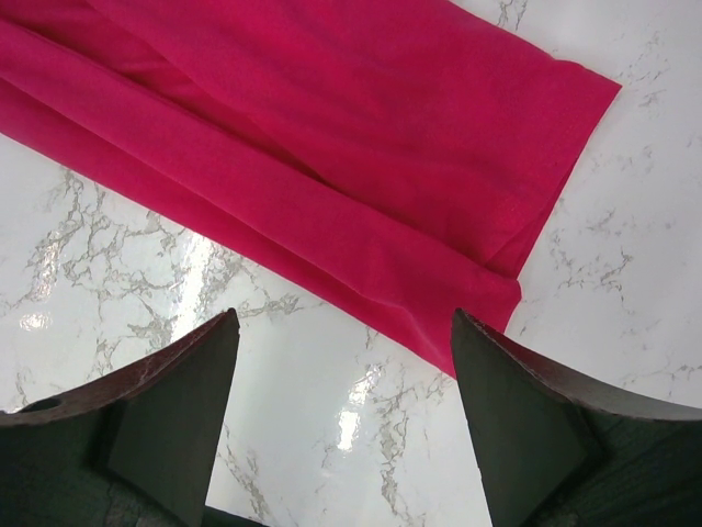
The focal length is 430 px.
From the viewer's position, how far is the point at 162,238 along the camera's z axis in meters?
0.28

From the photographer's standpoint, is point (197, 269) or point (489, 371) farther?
point (197, 269)

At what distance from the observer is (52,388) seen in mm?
303

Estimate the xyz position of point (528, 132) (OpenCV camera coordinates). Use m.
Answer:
(0.107, -0.079, 0.255)

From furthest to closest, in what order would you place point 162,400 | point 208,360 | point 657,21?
point 657,21 > point 208,360 > point 162,400

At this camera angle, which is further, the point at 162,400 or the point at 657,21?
the point at 657,21

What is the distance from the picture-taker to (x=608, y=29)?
248 millimetres

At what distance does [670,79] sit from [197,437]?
0.31 meters

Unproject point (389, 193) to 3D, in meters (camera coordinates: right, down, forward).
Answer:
(0.025, -0.043, 0.263)

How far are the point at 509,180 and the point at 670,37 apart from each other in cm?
12.1

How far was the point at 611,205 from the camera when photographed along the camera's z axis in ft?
0.85

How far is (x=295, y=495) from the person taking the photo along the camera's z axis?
299 millimetres

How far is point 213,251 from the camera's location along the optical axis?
0.28 metres

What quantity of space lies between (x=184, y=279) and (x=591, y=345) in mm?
268

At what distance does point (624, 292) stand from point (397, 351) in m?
0.15

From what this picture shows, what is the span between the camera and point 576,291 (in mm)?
267

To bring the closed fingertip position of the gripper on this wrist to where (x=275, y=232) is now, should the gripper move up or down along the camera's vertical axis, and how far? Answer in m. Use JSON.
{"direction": "up", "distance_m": 0.040}

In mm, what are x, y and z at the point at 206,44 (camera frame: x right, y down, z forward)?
(-83, -129, 249)

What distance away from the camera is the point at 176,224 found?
11.07 inches

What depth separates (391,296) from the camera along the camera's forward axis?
25.2 cm

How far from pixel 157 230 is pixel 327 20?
16.9 cm

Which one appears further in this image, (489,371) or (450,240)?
(450,240)

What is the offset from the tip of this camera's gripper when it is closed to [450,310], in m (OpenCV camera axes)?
(0.062, 0.006, 0.103)

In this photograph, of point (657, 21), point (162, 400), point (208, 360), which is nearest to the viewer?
point (162, 400)

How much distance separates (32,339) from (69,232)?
3.28 inches

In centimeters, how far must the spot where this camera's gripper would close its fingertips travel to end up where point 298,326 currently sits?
14.0

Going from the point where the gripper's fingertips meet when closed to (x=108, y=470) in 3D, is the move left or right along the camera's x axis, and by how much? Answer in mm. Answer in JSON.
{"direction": "left", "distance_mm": 37}
